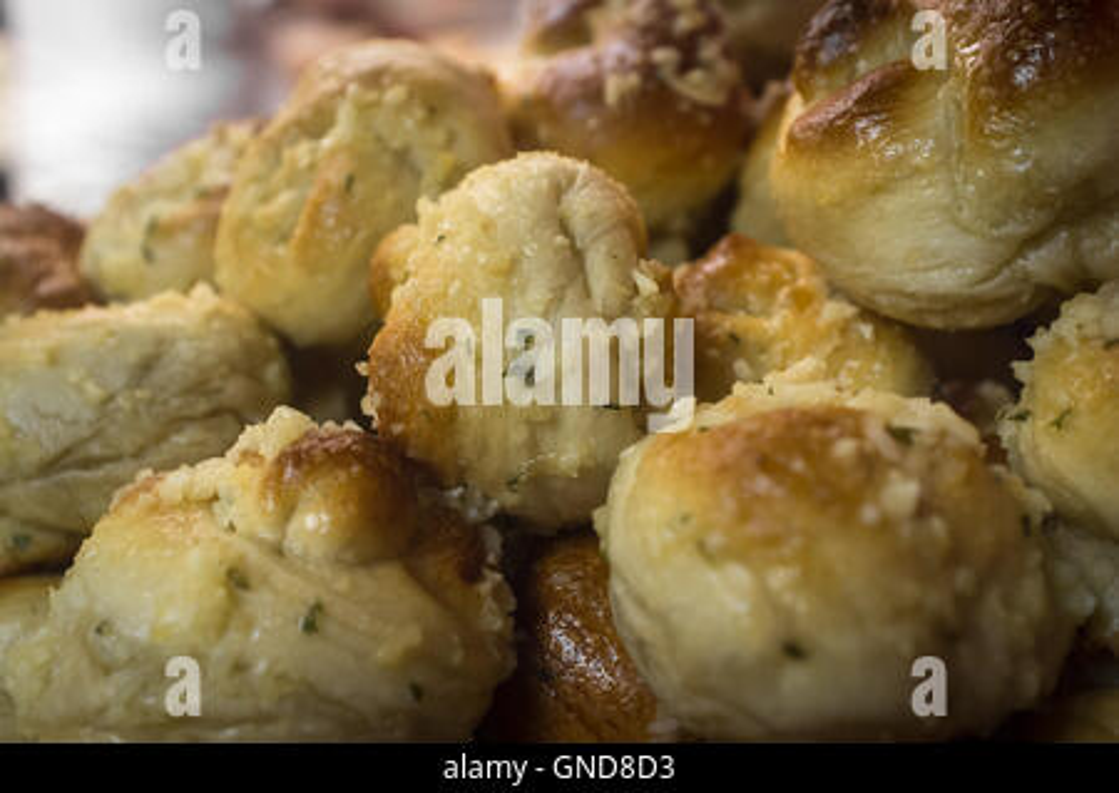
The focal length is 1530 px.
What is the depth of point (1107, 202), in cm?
22.1
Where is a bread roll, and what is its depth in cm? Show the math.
Location: (829, 570)
Opposite edges: (595, 525), (1068, 615)
Apparent span = √((1068 − 595)² + (615 − 525)²) = 481 px
Real span ≈ 6.0 cm
Depth = focal length × real span ÷ apparent span = 1530 × 6.0 ÷ 481 = 19.1 cm
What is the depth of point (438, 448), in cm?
22.6
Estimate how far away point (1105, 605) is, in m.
0.214
